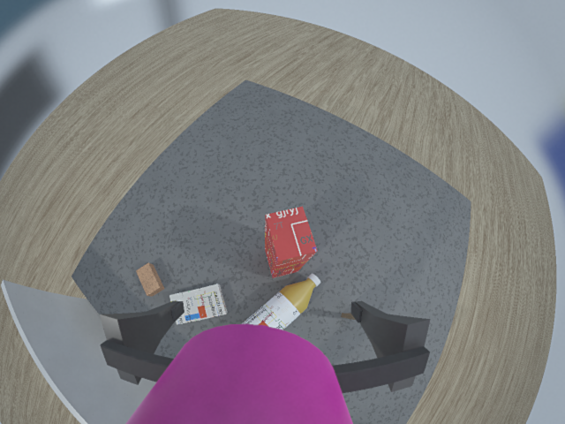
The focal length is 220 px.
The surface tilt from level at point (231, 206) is 0 degrees.
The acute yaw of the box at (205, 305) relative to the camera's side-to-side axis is 18 degrees.
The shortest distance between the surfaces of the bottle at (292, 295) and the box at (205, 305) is 3.9 centimetres.
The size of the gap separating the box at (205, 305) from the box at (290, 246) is 12.6 centimetres.
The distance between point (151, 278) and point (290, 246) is 36.7 centimetres.
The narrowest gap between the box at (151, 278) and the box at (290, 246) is 27.2 centimetres.
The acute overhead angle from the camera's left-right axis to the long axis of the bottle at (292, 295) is 43 degrees.
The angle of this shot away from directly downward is 24 degrees.
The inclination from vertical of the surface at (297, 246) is 90 degrees.
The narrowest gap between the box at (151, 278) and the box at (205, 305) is 2.9 centimetres.
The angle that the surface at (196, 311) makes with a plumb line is 90 degrees.
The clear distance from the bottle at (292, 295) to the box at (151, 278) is 20.5 centimetres.
